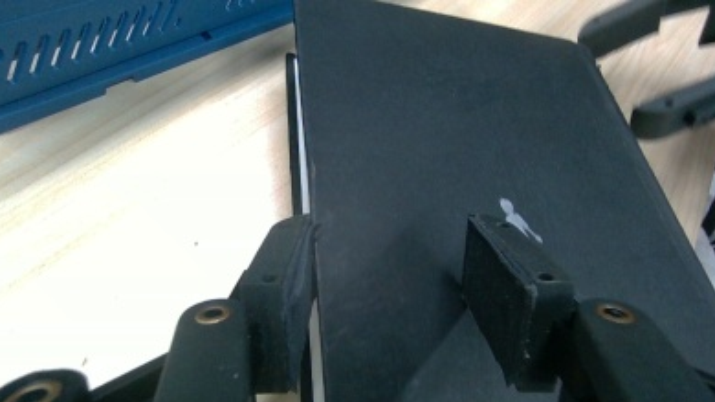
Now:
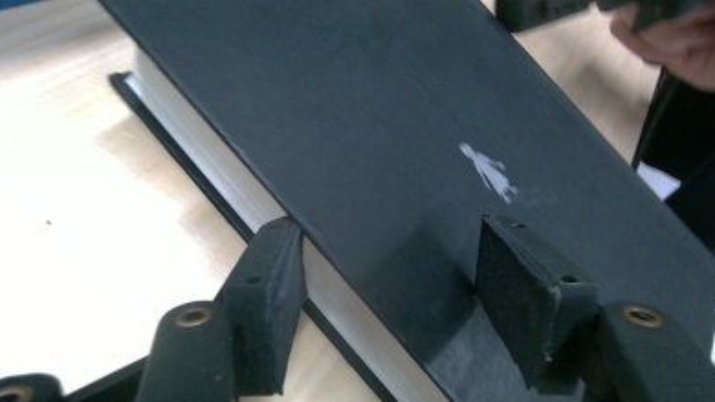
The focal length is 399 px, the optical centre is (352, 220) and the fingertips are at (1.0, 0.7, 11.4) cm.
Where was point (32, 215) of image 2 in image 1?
[183, 237]
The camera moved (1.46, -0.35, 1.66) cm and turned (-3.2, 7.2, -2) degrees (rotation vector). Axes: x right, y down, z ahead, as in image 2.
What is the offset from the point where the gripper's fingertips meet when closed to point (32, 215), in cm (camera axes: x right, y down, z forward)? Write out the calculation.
Same point in image 1: (183, 237)
Lens distortion: small
Without the rotation = (183, 237) rotated by (3.2, -7.2, 2) degrees = (120, 208)
Parallax in x = 120 - 32 = 88 px
Pixels from centre = 120 - 352 = -232 px
Depth = (focal length × move right - pixels from centre × move ahead) / parallax = (399 × 1.46 - (-232) × 1.66) / 88 = (582.54 - (-385.12)) / 88 = 967.66 / 88 = 11.0 cm
Right of the camera = (x - centre x) × depth / focal length = (32 - 352) × 11.0 / 399 = -8.8 cm
Down from the camera = (y - centre y) × depth / focal length = (215 - 220) × 11.0 / 399 = -0.1 cm
Offset = (right, down, depth) - fingertips = (-8.8, -0.1, 11.0) - (1.0, 0.7, 11.4) = (-9.8, -0.8, -0.4) cm
Between the fingers? no
